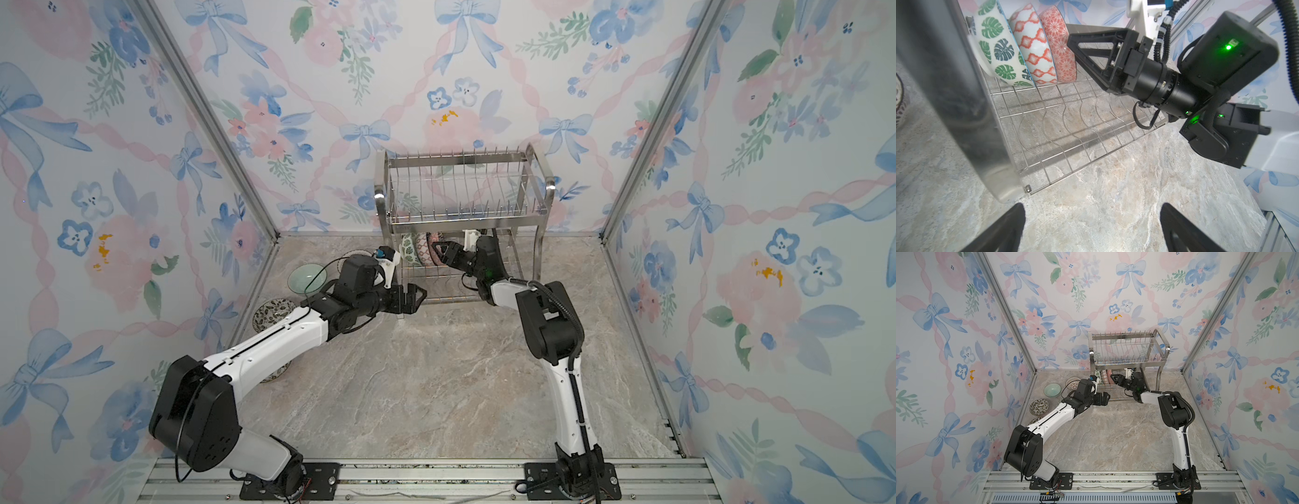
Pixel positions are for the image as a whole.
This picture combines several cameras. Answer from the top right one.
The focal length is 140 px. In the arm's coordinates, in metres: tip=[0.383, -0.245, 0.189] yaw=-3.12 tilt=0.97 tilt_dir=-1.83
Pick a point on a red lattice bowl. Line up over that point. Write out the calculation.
Red lattice bowl: pixel (1031, 47)
Where the gripper would land: (1054, 206)
Error right in the image ≈ -0.070 m
Error up in the image ≈ 0.186 m
Image right, in the arm's axes = (cos(yaw), sin(yaw)) = (cos(-3.12), sin(-3.12)) = (-1.000, -0.022)
Image up, in the arm's axes = (-sin(yaw), cos(yaw)) = (0.022, -1.000)
Move = error right × image right + error up × image up = -0.070 × (-1.000, -0.022) + 0.186 × (0.022, -1.000) = (0.074, -0.184) m
New position = tip + move = (0.383, -0.245) + (0.074, -0.184) = (0.457, -0.429) m
Distance to move = √(0.074² + (-0.184)²) = 0.198 m
Already lined up (within 0.02 m)? 0.198 ≥ 0.02, so no
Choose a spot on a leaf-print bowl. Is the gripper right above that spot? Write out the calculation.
Leaf-print bowl: pixel (993, 47)
Where the gripper would land: (1054, 206)
Error right in the image ≈ -0.109 m
Error up in the image ≈ 0.166 m
Image right, in the arm's axes = (cos(yaw), sin(yaw)) = (cos(-3.12), sin(-3.12)) = (-1.000, -0.022)
Image up, in the arm's axes = (-sin(yaw), cos(yaw)) = (0.022, -1.000)
Move = error right × image right + error up × image up = -0.109 × (-1.000, -0.022) + 0.166 × (0.022, -1.000) = (0.113, -0.164) m
New position = tip + move = (0.383, -0.245) + (0.113, -0.164) = (0.496, -0.409) m
Distance to move = √(0.113² + (-0.164)²) = 0.199 m
Lined up (within 0.02 m)? 0.199 ≥ 0.02, so no
